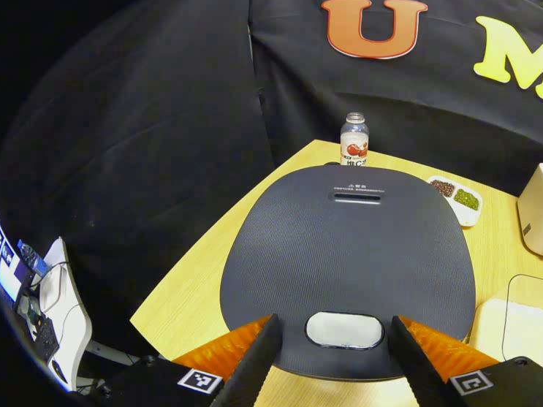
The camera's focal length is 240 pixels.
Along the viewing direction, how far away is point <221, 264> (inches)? About 15.6 in.
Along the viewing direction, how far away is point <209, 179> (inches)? About 32.9 in.
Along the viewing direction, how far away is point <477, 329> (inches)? About 6.8 in.
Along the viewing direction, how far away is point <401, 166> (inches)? About 21.0 in.
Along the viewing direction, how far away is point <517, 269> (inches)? About 8.9 in.
